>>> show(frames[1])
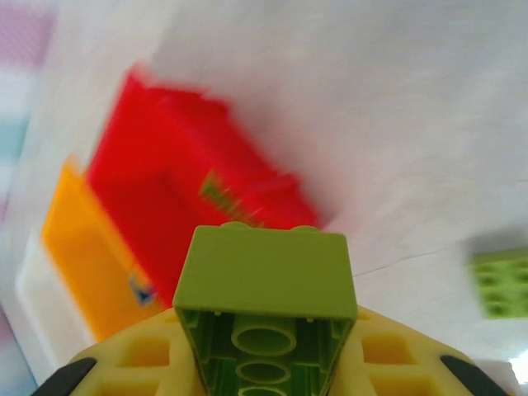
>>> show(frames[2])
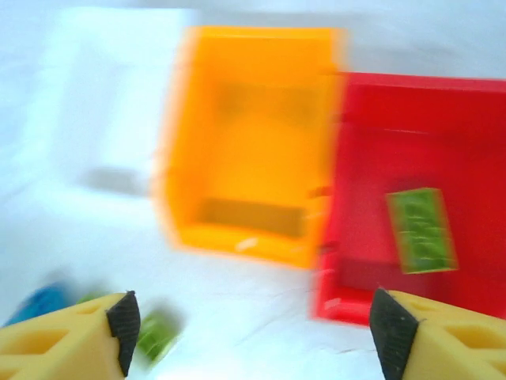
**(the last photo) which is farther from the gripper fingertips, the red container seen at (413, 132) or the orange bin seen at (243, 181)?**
The red container

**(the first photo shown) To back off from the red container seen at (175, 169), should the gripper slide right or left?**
Right

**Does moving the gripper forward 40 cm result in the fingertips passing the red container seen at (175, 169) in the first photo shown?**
Yes

